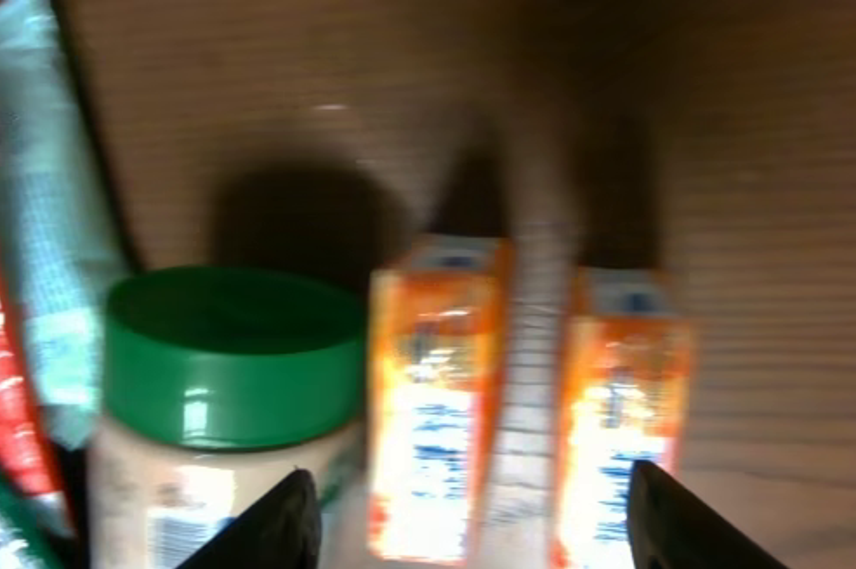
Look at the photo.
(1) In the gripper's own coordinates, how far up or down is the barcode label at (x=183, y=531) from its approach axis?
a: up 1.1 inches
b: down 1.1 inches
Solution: b: down 1.1 inches
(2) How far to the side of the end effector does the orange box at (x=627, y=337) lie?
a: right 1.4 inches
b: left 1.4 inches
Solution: a: right 1.4 inches
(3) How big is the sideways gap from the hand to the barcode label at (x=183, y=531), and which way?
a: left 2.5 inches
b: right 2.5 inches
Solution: a: left 2.5 inches
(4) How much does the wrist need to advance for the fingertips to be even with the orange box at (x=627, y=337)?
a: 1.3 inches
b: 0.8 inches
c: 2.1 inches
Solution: a: 1.3 inches
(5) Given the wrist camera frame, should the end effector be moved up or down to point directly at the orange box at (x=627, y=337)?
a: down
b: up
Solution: b: up
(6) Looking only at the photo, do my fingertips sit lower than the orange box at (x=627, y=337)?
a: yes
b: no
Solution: a: yes
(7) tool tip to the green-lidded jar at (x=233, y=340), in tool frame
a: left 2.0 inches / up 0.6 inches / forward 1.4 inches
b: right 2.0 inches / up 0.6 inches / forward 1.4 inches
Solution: a: left 2.0 inches / up 0.6 inches / forward 1.4 inches
